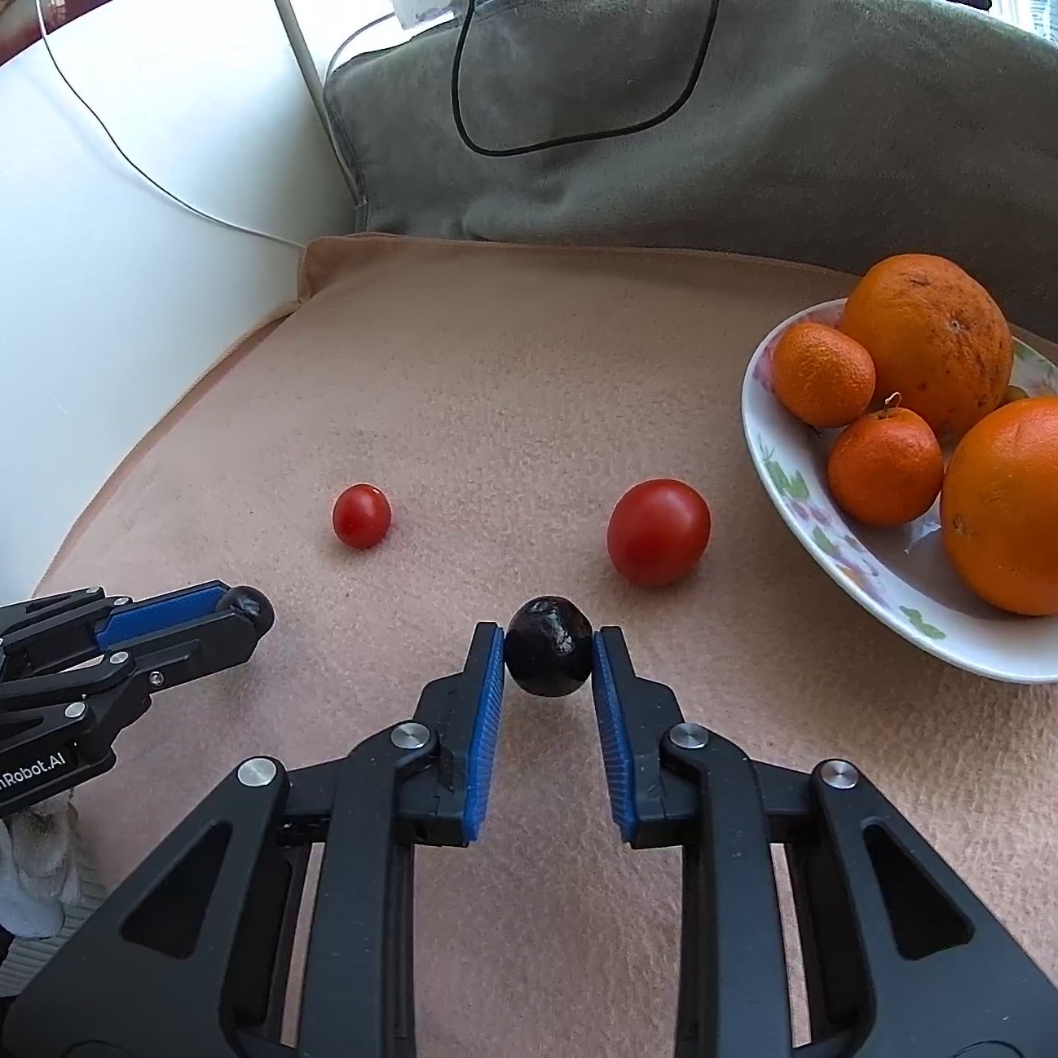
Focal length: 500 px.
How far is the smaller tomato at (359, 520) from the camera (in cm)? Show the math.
Real size ~ 2.6 cm
Opposite edges: (351, 547), (371, 485)
Size in the image = sqrt((371 - 351)**2 + (547 - 485)**2) = 65 px
Distance from the camera = focal length * real size / size in the image = 500 * 2.6 / 65 = 20.0 cm
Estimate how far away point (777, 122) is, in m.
0.165
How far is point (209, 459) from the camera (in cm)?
27.1
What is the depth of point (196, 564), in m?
0.211
